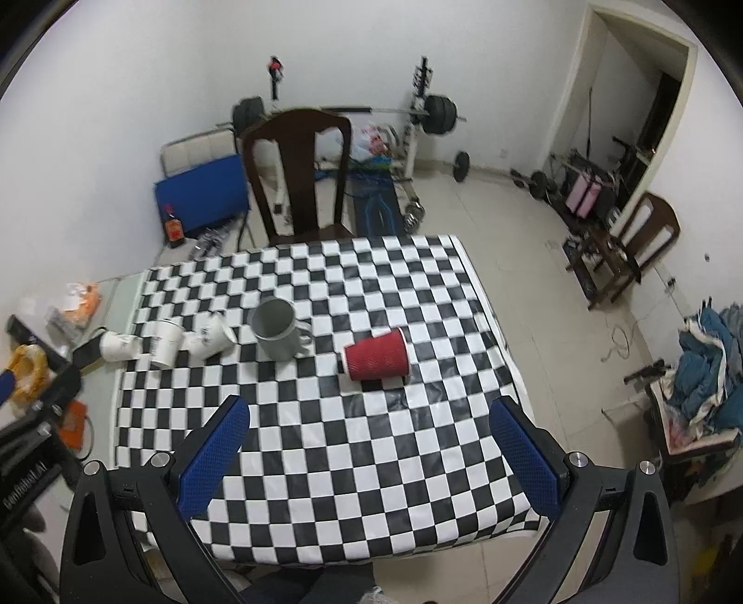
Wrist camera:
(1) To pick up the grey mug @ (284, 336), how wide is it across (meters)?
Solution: It's about 0.080 meters across.
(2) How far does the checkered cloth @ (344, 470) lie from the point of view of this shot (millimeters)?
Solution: I'd estimate 429 millimeters.
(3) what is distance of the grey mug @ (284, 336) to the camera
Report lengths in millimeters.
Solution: 458 millimeters, roughly.
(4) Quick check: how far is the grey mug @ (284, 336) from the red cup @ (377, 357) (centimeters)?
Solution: About 15.8 centimeters, straight-line.
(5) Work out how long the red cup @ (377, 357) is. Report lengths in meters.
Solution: It's 0.109 meters long.
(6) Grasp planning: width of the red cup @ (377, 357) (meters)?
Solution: 0.071 meters or so.
